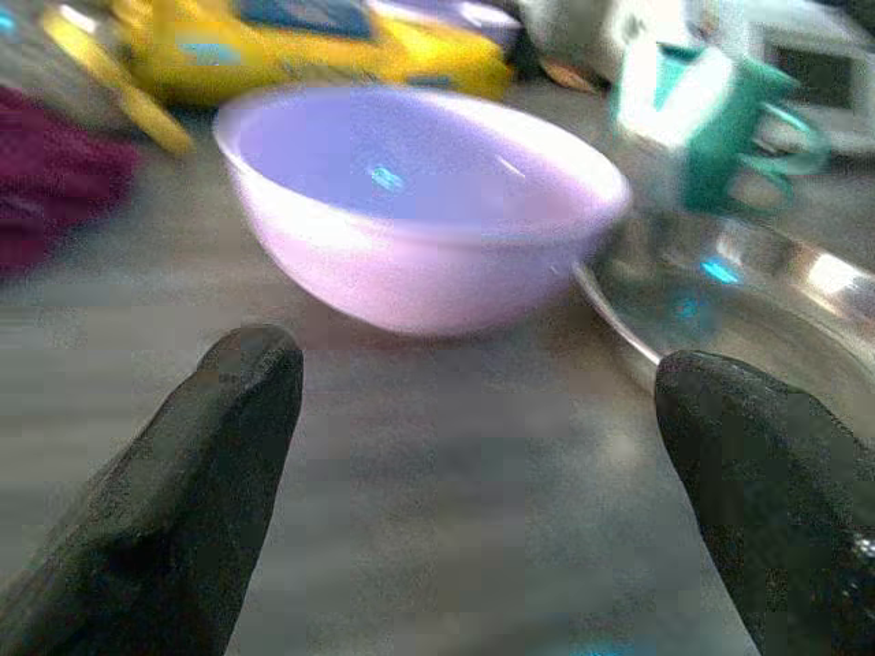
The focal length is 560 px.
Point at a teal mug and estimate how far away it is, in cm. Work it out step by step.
Location: (712, 103)
Edges: (713, 211), (725, 55)
Span in pixels = √((725 − 713)² + (211 − 55)²) = 156 px
Actual span ≈ 7.3 cm
Depth = focal length × actual span / span in pixels = 560 × 7.3 / 156 = 26.2 cm
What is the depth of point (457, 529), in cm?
15.1
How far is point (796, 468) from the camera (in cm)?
6.5
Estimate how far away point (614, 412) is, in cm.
19.6
